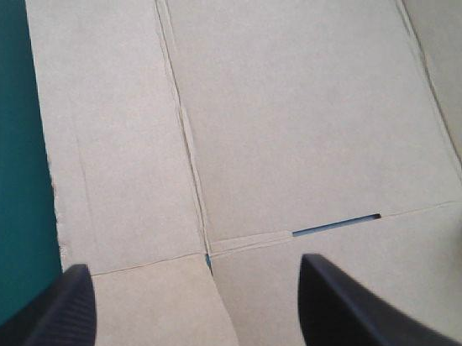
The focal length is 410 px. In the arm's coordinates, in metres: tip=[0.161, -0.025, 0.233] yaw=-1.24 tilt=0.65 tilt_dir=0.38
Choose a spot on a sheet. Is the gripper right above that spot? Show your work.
Sheet: pixel (302, 125)
Going straight down, the gripper lands at: (203, 296)
Error right in the image ≈ 0.078 m
Error up in the image ≈ 0.121 m
Image right, in the arm's axes = (cos(yaw), sin(yaw)) = (cos(-1.24), sin(-1.24)) = (0.325, -0.946)
Image up, in the arm's axes = (-sin(yaw), cos(yaw)) = (0.946, 0.325)
Move = error right · image right + error up · image up = 0.078 · (0.325, -0.946) + 0.121 · (0.946, 0.325) = (0.140, -0.034) m
Goal = tip + move = (0.161, -0.025) + (0.140, -0.034) = (0.301, -0.059) m
Length of the move = √(0.140² + (-0.034)²) = 0.144 m
Lined up (within 0.02 m)? 0.144 ≥ 0.02, so no
